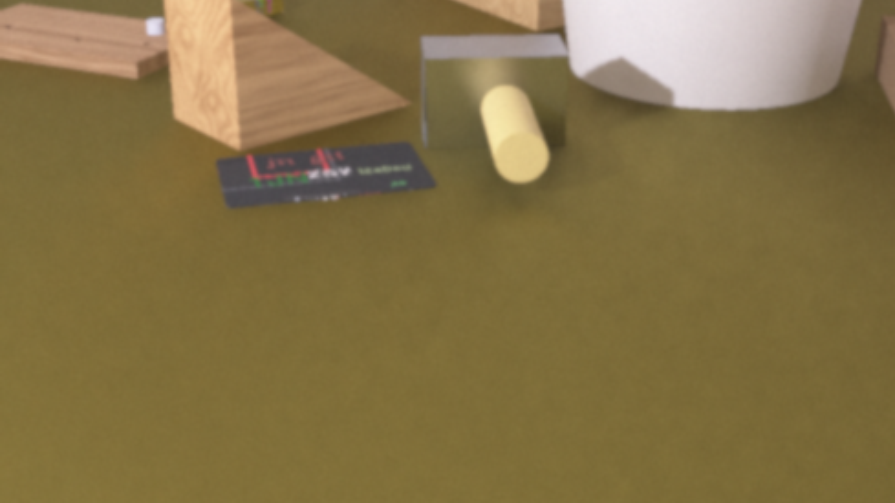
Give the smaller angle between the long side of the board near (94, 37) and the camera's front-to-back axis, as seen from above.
66 degrees.
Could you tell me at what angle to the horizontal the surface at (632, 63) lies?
82 degrees.
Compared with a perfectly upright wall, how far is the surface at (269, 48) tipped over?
0 degrees.
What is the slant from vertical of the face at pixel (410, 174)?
90 degrees.
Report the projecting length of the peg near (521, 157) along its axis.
2.3 in.
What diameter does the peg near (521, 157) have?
0.8 in.
